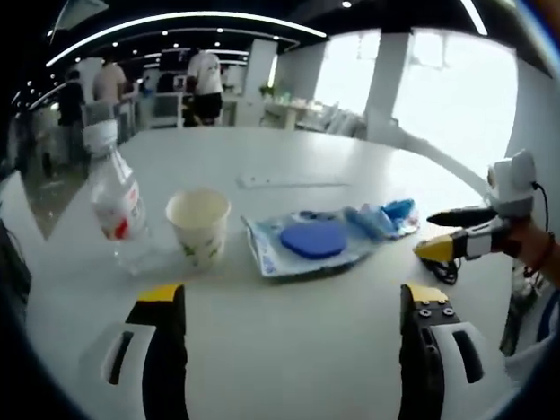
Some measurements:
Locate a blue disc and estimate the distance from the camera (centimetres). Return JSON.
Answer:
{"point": [310, 243], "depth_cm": 26.1}
